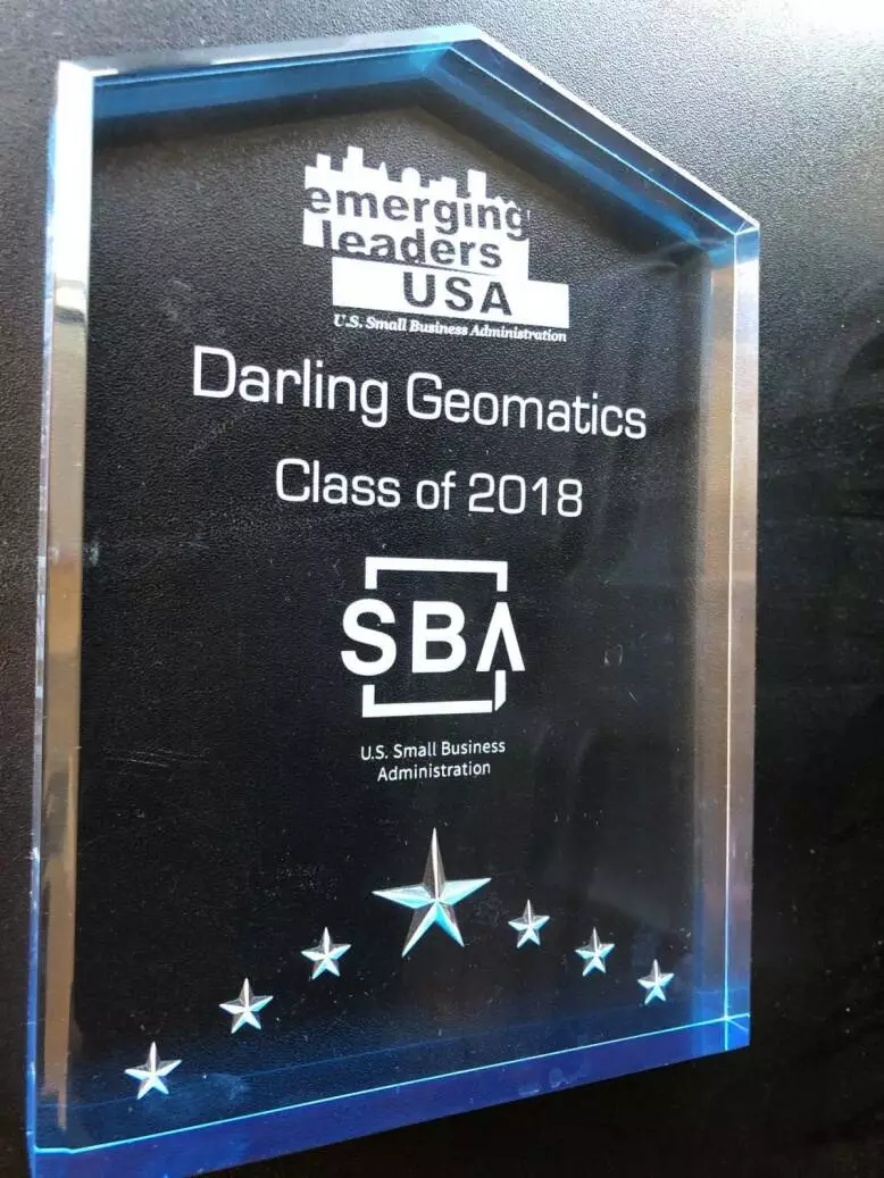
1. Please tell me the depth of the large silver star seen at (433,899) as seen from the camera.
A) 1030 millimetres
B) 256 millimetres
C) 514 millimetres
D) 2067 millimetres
B
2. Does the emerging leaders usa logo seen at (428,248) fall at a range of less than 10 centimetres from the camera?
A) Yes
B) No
B
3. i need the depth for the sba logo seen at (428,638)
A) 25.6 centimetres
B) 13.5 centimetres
A
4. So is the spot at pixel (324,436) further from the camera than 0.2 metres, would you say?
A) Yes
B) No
A
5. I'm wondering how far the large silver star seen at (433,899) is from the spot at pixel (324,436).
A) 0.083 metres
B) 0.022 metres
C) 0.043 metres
A
